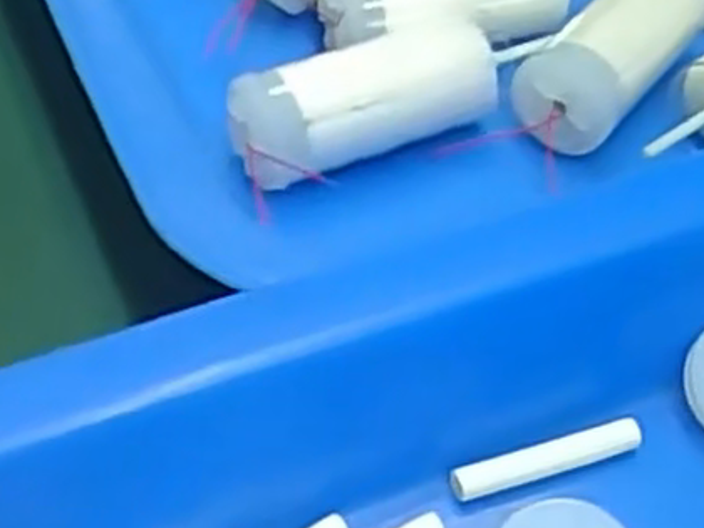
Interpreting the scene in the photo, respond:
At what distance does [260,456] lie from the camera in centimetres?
17.8

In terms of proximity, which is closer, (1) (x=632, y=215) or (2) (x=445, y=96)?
(1) (x=632, y=215)

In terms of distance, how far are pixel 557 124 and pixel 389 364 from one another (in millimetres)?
79

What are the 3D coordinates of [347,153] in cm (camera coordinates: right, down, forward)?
(-0.1, -2.0, 22.8)

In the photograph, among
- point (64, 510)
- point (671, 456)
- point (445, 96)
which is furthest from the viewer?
point (445, 96)

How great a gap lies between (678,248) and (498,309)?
3.1 centimetres

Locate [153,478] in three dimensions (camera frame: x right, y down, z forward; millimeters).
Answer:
(-28, 30, 172)

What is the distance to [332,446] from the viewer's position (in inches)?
7.09

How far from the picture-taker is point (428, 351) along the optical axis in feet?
0.571

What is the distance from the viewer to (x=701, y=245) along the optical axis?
0.615 feet

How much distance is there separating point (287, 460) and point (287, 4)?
11.8cm

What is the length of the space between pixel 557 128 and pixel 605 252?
0.188 ft

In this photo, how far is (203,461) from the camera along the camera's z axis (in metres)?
0.175

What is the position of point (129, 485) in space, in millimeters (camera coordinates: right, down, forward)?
(-31, 31, 170)

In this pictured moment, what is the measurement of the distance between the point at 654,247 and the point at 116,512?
88 mm

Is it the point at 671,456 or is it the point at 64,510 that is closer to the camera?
the point at 64,510

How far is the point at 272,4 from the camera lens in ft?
0.861

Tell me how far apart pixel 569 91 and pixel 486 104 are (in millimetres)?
16

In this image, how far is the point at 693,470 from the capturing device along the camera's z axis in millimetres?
190

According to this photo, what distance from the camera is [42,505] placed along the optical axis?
6.39 inches

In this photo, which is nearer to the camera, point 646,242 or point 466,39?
point 646,242

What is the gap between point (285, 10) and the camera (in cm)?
26.4

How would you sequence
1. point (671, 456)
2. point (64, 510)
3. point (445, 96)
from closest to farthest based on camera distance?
point (64, 510)
point (671, 456)
point (445, 96)
